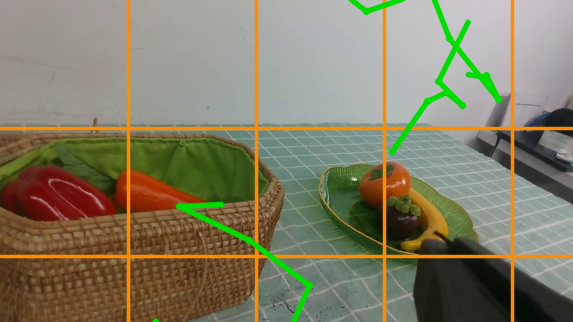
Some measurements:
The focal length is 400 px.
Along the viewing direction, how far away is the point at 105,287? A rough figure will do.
Approx. 13 in

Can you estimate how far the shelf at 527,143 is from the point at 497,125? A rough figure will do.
Approx. 5 in

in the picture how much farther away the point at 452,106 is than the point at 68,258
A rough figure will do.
Approx. 40 in

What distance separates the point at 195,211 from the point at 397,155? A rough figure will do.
Approx. 29 in

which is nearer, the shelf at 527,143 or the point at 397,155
The point at 397,155

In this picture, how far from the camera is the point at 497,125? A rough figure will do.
Approx. 58 in

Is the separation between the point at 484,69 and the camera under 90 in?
Yep

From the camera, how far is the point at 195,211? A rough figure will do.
Approx. 14 in

